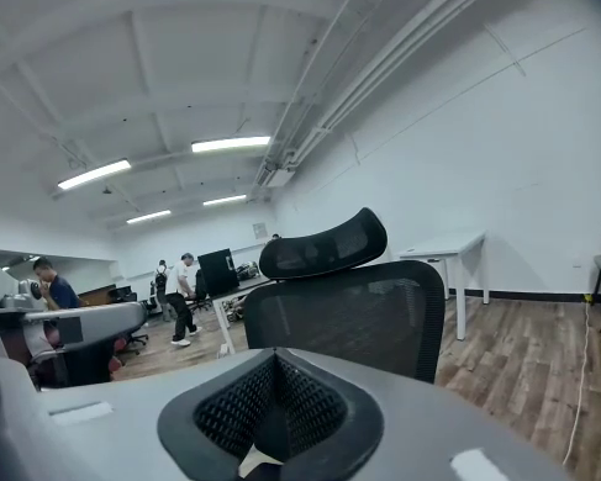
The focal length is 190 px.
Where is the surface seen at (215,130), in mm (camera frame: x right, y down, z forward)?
(-1590, -2185, 3126)

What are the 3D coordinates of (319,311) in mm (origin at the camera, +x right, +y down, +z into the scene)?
(51, 183, 466)

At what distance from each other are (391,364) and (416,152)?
259.7 centimetres

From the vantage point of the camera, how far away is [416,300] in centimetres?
36.3

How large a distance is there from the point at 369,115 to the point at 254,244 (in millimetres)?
4480

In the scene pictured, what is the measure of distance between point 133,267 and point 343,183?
19.982 ft

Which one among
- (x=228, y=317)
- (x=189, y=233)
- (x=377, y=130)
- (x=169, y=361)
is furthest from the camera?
(x=189, y=233)

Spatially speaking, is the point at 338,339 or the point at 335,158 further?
the point at 335,158

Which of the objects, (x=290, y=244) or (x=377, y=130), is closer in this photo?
(x=290, y=244)

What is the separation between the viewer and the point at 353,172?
3169mm

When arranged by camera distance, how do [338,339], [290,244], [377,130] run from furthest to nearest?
[377,130] → [290,244] → [338,339]

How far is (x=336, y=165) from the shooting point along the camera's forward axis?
351.5 cm

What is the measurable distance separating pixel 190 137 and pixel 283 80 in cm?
199.9

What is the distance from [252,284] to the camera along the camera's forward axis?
2160 millimetres

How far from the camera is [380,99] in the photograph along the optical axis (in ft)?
7.607

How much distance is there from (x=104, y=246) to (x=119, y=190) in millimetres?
2125

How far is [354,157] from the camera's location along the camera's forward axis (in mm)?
3066

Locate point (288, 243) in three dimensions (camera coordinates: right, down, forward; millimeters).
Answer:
(-39, 10, 592)

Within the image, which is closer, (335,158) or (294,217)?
(335,158)

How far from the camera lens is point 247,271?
111.80 inches

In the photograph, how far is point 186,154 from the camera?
3.270 metres

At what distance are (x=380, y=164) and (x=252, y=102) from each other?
237.2cm

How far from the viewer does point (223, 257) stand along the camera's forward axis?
197.5 cm
